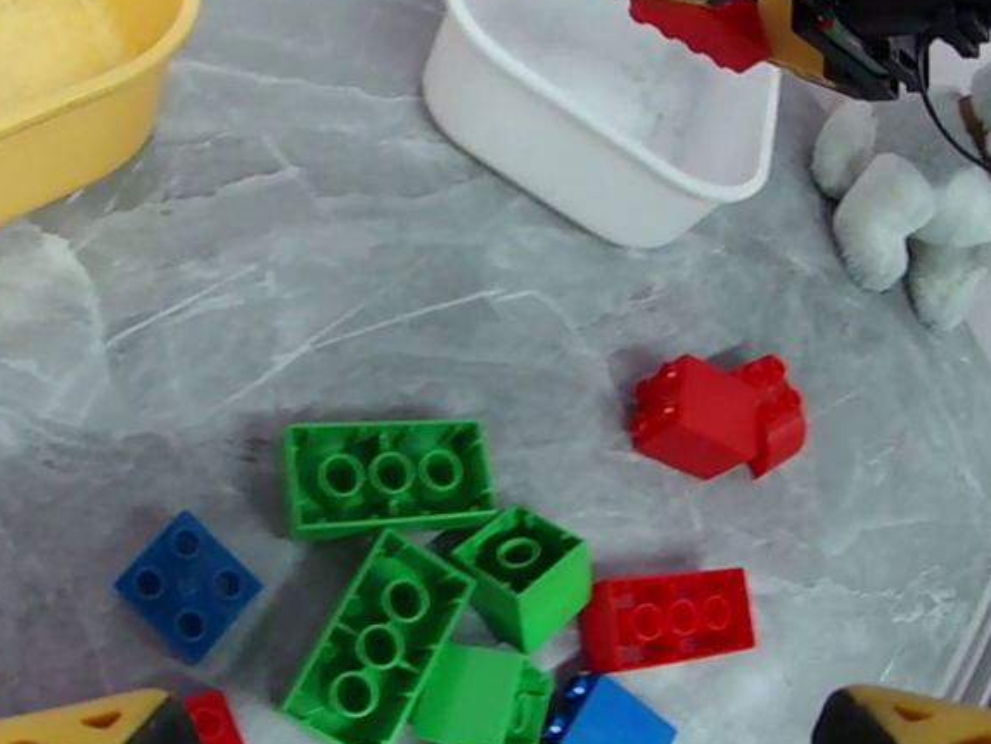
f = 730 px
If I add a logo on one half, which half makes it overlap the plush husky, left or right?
right
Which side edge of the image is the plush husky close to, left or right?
right
